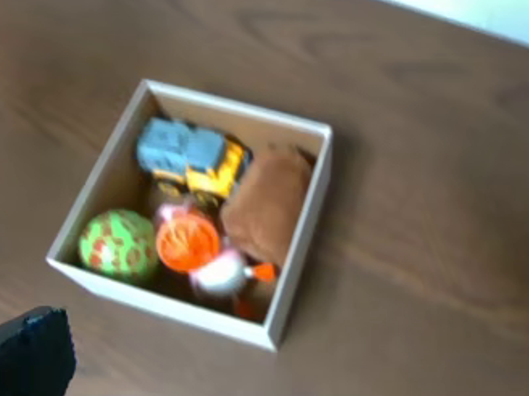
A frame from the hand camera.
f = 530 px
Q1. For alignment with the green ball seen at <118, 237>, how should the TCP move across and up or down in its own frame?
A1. Move the gripper 16.0 centimetres left and 16.0 centimetres down.

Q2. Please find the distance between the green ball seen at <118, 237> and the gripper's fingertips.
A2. 36.7 centimetres away.

